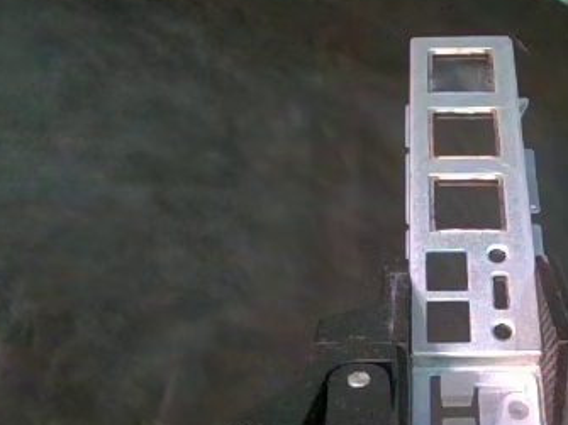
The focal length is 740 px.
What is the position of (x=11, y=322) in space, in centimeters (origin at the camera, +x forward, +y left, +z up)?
(17.2, 5.8, -2.4)

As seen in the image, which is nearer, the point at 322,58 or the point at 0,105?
the point at 0,105

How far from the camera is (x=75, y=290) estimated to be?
183 mm

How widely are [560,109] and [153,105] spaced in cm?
19.7

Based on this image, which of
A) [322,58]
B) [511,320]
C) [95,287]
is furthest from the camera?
[322,58]

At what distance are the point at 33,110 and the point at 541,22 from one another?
258 mm

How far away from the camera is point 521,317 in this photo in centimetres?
14.8

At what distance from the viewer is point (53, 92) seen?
0.682ft

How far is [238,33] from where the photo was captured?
9.98 inches

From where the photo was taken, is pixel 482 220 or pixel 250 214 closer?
pixel 482 220

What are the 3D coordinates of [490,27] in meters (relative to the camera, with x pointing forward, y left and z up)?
(0.335, -0.095, 0.085)

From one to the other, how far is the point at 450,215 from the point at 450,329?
0.03 metres

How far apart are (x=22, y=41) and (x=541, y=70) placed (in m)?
0.23

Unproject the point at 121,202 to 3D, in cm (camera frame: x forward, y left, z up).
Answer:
(20.0, 4.0, 0.2)

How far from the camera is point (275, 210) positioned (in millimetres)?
224

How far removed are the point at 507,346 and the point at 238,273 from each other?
0.09 metres

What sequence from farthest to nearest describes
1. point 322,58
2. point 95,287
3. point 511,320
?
point 322,58
point 95,287
point 511,320

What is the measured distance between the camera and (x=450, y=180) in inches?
6.80

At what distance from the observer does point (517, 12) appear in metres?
0.36

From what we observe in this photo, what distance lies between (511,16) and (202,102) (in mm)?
188

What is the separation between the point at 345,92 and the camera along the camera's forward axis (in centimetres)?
26.5

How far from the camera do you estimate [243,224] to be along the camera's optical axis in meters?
0.22
